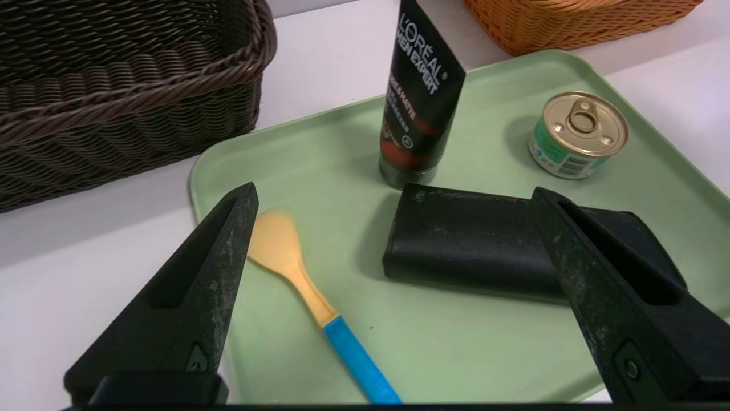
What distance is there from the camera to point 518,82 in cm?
35.7

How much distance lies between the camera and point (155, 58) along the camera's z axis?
0.35 m

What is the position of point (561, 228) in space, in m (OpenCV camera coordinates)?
(0.056, 0.006, 0.103)

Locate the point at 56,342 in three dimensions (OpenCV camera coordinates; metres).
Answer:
(-0.199, 0.087, 0.235)

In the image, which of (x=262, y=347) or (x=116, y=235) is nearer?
(x=262, y=347)

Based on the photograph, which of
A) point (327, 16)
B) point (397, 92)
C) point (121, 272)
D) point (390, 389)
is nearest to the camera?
point (390, 389)

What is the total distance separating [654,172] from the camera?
309 mm

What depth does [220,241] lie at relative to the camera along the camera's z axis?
3.63 inches

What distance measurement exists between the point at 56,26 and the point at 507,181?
0.41 meters

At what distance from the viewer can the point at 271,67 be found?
0.37 m

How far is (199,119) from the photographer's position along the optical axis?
26.0cm

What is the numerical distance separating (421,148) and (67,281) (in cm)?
26.2

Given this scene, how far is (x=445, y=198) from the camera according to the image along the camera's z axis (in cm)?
25.3

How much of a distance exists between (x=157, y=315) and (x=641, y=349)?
0.10 m

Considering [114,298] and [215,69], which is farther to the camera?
[114,298]

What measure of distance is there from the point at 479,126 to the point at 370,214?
13.4 centimetres

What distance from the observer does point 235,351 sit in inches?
9.15

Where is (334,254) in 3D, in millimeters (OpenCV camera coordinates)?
(-22, 33, 267)

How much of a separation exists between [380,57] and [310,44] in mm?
76

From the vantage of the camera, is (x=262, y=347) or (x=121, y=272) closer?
(x=262, y=347)

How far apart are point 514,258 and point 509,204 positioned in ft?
0.14

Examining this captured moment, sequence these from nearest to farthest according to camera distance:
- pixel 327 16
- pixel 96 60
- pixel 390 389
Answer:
pixel 390 389
pixel 96 60
pixel 327 16

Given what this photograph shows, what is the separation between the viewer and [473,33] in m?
0.40
